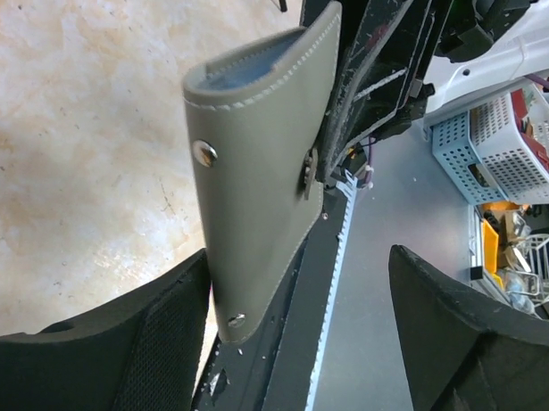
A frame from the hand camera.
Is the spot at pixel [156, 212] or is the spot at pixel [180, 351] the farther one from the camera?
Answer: The spot at pixel [156, 212].
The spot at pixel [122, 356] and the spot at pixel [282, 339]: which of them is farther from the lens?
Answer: The spot at pixel [282, 339].
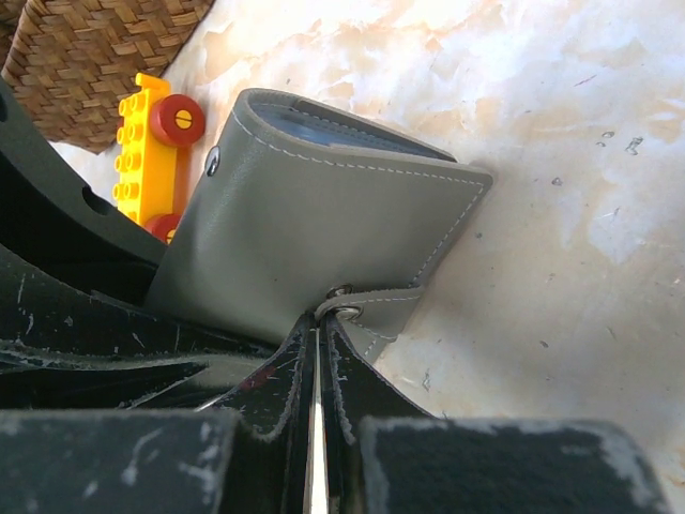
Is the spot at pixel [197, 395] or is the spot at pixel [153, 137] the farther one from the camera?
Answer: The spot at pixel [153, 137].
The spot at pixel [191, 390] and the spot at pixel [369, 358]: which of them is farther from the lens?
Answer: The spot at pixel [369, 358].
